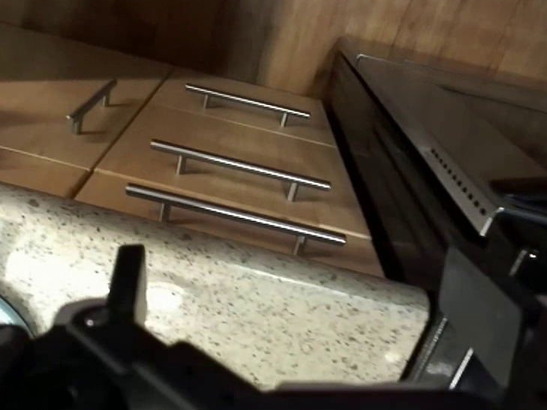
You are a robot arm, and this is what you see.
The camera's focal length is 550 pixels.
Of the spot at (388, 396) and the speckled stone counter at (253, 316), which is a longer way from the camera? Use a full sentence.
Seen from the camera, of the spot at (388, 396) and the speckled stone counter at (253, 316) the further one is the speckled stone counter at (253, 316).
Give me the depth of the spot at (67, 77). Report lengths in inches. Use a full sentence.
The spot at (67, 77) appears at a camera distance of 32.7 inches.
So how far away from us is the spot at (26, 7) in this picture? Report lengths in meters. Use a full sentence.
Along the camera's viewing axis, the spot at (26, 7) is 1.124 meters out.
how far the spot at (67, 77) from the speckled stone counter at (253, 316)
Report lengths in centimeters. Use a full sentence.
The distance from the spot at (67, 77) to the speckled stone counter at (253, 316) is 57.5 centimeters.
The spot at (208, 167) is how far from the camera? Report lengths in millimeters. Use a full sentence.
From where the picture was taken, the spot at (208, 167) is about 648 millimeters away.
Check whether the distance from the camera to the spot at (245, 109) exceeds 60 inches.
Nope.
